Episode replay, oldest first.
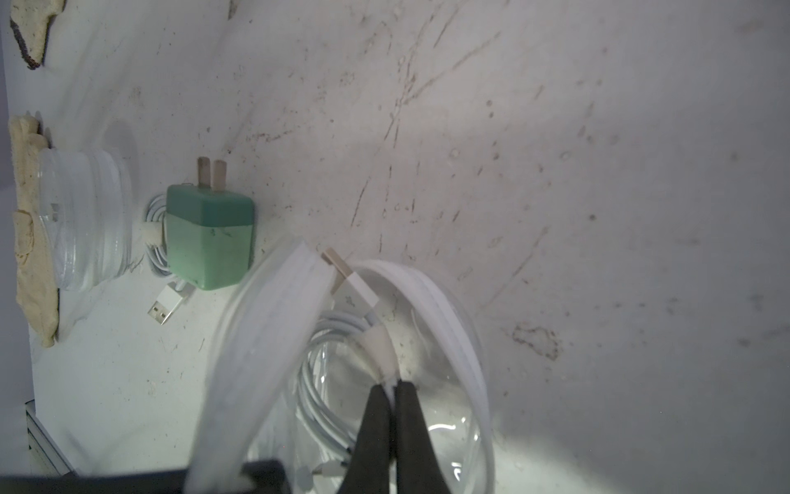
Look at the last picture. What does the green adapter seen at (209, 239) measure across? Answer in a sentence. Edge to edge, the green adapter seen at (209, 239) spans 48mm.
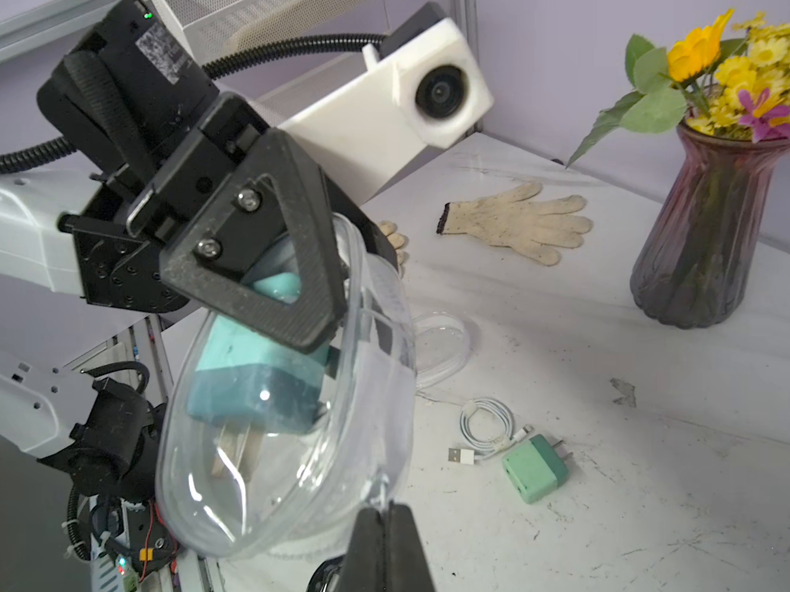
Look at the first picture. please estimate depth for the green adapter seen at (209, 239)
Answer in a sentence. The distance from the camera to the green adapter seen at (209, 239) is 135mm.
